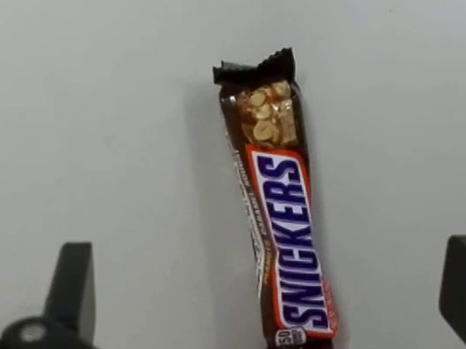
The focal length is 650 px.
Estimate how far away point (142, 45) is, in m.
0.271
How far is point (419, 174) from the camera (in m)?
0.285
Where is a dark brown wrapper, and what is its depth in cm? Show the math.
Location: (260, 101)
Edges: (247, 215), (312, 203)
Size in the image = √((312 − 247)² + (215 − 203)²) = 66 px
Physical size ≈ 2.8 cm
Depth = focal length × physical size / size in the image = 650 × 2.8 / 66 = 27.6 cm
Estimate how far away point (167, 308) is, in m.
0.289
